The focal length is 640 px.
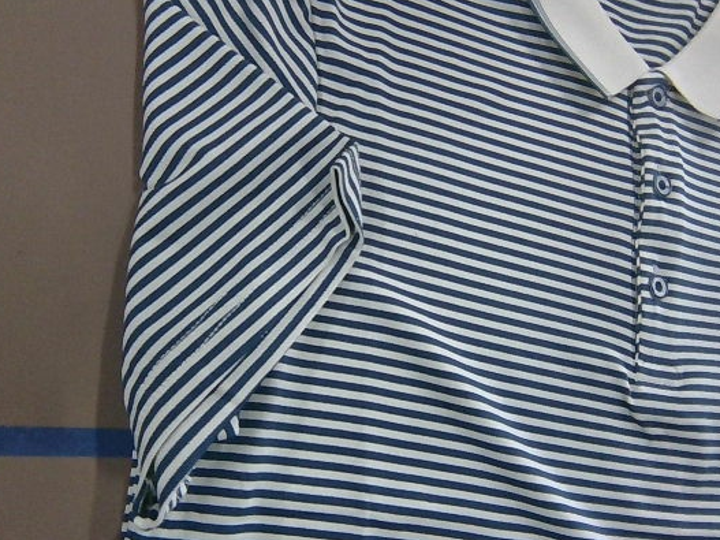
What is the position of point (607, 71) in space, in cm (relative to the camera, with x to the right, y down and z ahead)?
(12.3, -9.9, 32.1)

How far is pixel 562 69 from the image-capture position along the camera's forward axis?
32.1 cm

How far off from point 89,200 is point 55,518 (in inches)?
4.52

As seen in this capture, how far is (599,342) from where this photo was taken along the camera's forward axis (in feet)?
0.948

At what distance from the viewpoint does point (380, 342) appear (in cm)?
25.5

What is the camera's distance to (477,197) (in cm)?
28.5

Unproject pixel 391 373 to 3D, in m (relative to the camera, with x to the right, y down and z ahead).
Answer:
(0.013, 0.042, 0.254)

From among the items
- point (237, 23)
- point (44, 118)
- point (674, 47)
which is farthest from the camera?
point (674, 47)

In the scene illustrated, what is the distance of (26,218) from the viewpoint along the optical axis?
0.233 m

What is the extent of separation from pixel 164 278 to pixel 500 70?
7.35 inches

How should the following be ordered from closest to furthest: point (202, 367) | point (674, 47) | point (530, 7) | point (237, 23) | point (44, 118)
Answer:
1. point (202, 367)
2. point (44, 118)
3. point (237, 23)
4. point (530, 7)
5. point (674, 47)

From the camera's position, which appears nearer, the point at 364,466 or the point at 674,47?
the point at 364,466

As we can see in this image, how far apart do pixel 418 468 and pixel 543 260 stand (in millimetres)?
109

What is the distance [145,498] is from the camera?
0.204 m

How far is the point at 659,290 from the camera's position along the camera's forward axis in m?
0.304

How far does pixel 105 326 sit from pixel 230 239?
5.5 cm

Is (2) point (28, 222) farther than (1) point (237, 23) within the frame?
No

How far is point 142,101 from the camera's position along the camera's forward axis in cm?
25.5

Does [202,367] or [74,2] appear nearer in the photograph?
[202,367]

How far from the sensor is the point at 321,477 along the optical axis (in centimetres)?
23.8

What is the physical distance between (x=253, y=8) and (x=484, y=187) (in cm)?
12.5

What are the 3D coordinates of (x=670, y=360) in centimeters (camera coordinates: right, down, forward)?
(14.5, 4.2, 29.8)

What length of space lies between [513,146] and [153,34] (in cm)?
16.4
